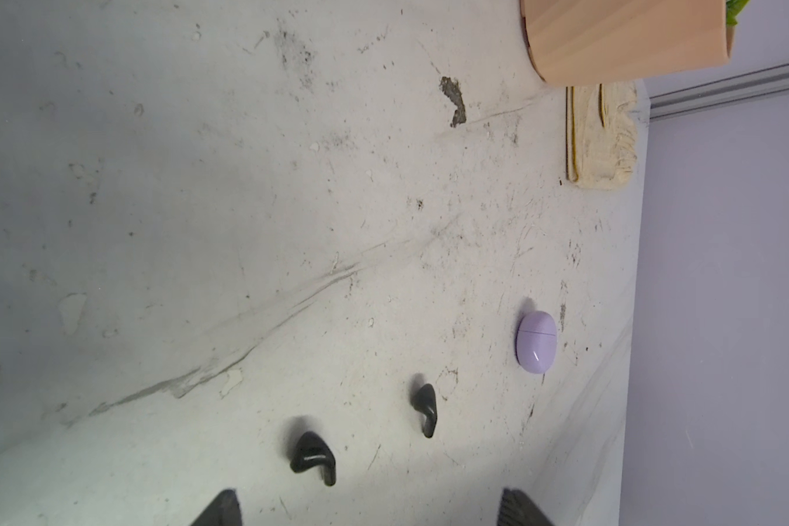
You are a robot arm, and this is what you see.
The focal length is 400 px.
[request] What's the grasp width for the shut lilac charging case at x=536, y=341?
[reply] around 0.037 metres
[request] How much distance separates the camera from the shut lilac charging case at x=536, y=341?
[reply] around 0.319 metres
